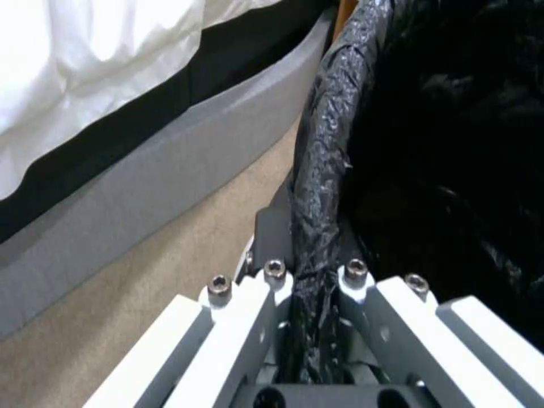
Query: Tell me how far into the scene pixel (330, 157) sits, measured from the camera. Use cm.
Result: 10.9
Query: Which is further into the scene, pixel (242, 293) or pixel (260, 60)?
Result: pixel (260, 60)
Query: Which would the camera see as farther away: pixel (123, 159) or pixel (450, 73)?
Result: pixel (123, 159)
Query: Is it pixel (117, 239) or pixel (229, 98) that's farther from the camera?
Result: pixel (229, 98)
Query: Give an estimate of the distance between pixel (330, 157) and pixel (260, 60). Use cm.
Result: 65.1
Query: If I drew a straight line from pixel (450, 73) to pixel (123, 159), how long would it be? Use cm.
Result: 46.8
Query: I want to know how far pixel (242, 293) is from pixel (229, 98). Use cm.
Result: 58.5
